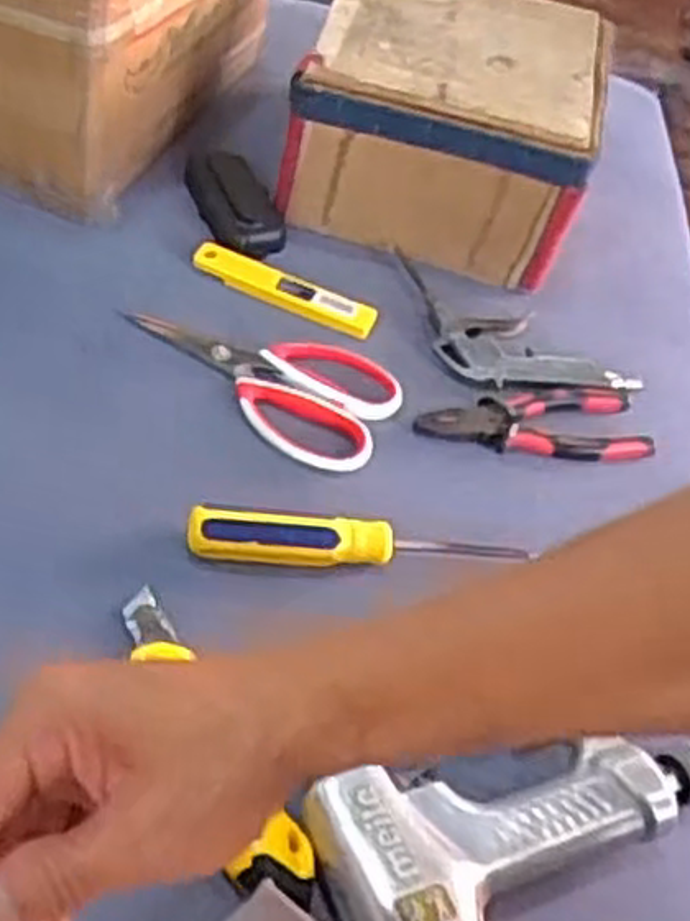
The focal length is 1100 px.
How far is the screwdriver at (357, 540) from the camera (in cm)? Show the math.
Edge pixels: (185, 529), (527, 558)
True size across the line of sight: about 19.3 cm
Size in the image = sqrt((527 - 185)^2 + (558 - 529)^2) = 343 px
Distance = focal length * true size / size in the image = 1100 * 19.3 / 343 = 61.9 cm
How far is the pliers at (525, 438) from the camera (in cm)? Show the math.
Edge pixels: (422, 435), (646, 435)
True size across the line of sight: about 14.6 cm
Size in the image = 646 - 422 = 224 px
Distance = focal length * true size / size in the image = 1100 * 14.6 / 224 = 71.7 cm
